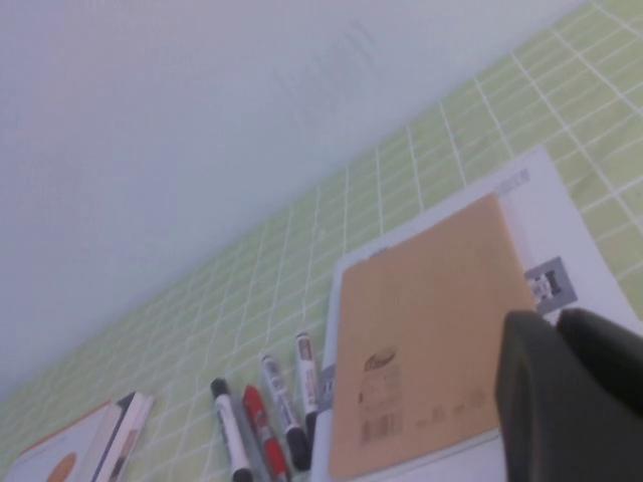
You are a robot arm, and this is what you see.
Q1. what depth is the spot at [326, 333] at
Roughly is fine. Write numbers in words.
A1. Twenty-one inches.

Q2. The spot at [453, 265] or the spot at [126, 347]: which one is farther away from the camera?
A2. The spot at [126, 347].

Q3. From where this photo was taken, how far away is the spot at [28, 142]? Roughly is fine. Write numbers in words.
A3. Thirty-two inches.

